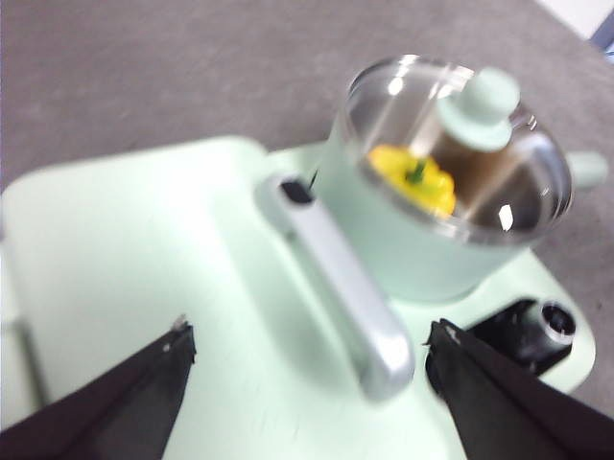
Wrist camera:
1. how far away is the spot at (x=544, y=426) from the camera in this shot
No need to be exact.
approximately 7 centimeters
2. Which one is closer to the lens, the spot at (x=61, y=333) or the spot at (x=520, y=59), in this image?
the spot at (x=61, y=333)
3. The spot at (x=114, y=124) further away than the spot at (x=216, y=276)?
yes
4. the depth at the spot at (x=15, y=38)? No need to be exact.
approximately 43 centimeters
5. What is the Euclidean distance between the spot at (x=73, y=69) and the spot at (x=15, y=38)? No need to be exact.
approximately 7 centimeters
6. Estimate the true distance between the spot at (x=544, y=426) and the spot at (x=61, y=333). No need to be exact.
approximately 21 centimeters
7. depth of the spot at (x=73, y=69)
No need to be exact.
approximately 43 centimeters
